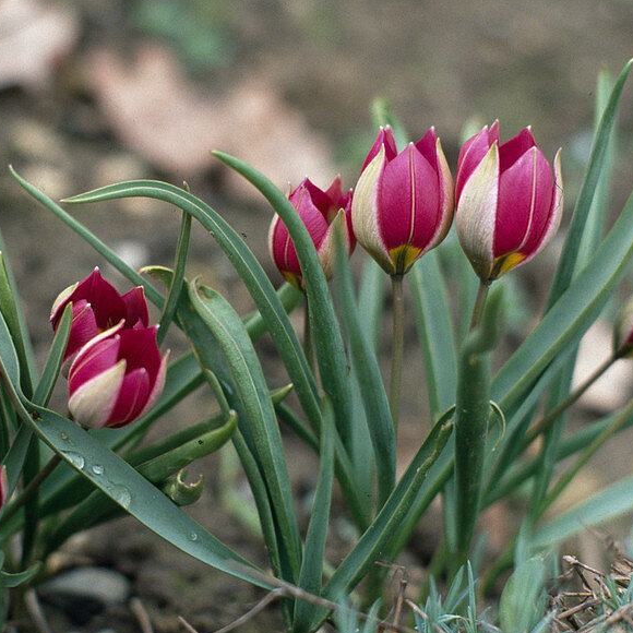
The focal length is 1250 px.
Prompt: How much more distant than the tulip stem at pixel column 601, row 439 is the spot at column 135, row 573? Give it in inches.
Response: 2.2 inches

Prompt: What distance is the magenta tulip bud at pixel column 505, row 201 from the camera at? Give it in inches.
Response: 10.6 inches

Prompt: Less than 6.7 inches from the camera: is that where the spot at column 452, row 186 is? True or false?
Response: false

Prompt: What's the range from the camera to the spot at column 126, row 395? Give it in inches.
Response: 10.2 inches

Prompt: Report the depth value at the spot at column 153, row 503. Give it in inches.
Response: 11.0 inches

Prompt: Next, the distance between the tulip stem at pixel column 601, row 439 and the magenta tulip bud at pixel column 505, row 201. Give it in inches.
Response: 3.2 inches

